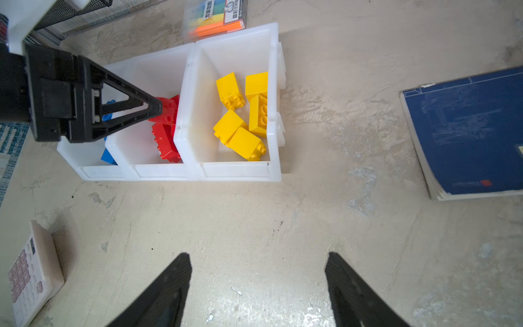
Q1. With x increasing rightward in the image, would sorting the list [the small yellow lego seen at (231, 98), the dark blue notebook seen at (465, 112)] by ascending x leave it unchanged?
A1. Yes.

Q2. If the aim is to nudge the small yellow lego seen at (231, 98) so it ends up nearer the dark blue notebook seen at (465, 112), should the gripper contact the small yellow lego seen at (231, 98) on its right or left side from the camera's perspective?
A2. Left.

